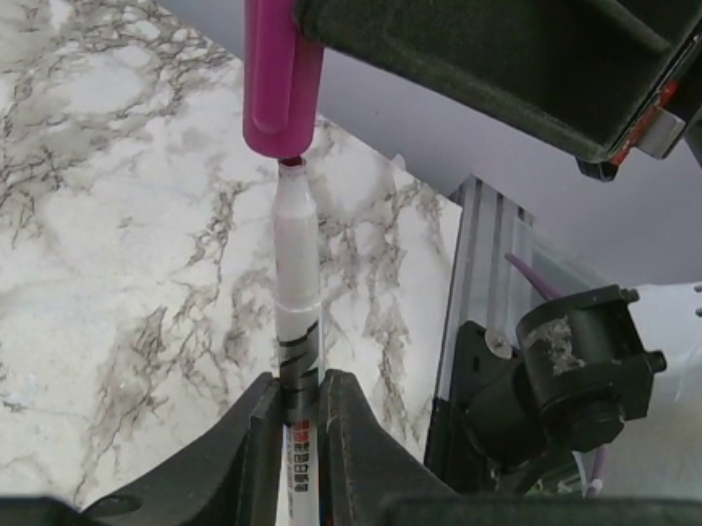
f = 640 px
Depth of pixel (x=178, y=139) from the viewer? Answer in a sentence.
The camera is 494 millimeters from pixel (x=178, y=139).
Estimate the distance that separates pixel (x=319, y=183) and pixel (x=542, y=261). Tell me briefly.
approx 273 millimeters
Between pixel (x=178, y=139) and pixel (x=477, y=258), what's the distance? Tell me briefly.
Roughly 298 millimeters.
Does pixel (x=319, y=183) appear closer to the camera than pixel (x=542, y=261) in this picture?
yes
Pixel (x=148, y=16) or pixel (x=689, y=178), which one's closer? Tell me briefly.
Should be pixel (x=148, y=16).
